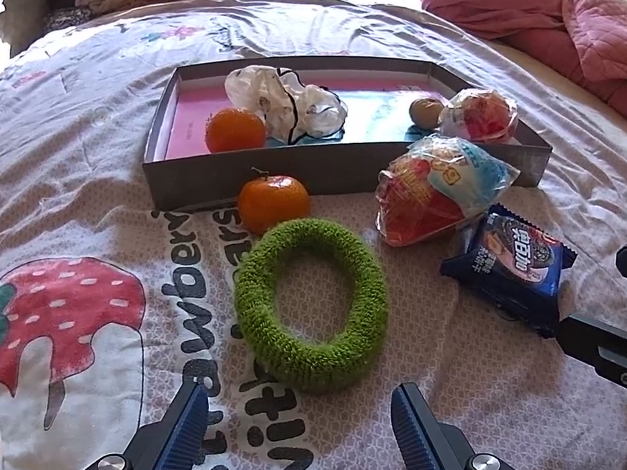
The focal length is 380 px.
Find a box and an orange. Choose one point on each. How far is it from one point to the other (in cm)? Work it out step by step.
Box: pixel (352, 169), depth ~ 22.5 cm
Orange: pixel (274, 202), depth ~ 19.1 cm
Gap in the image plane ~ 5.4 cm
Depth gap = 22.5 - 19.1 = 3.4 cm
Total distance = sqrt(gap in the image plane**2 + depth gap**2) = sqrt(5.4**2 + 3.4**2) = 6.4 cm
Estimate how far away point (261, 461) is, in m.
0.130
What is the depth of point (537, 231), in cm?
18.5
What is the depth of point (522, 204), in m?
0.239
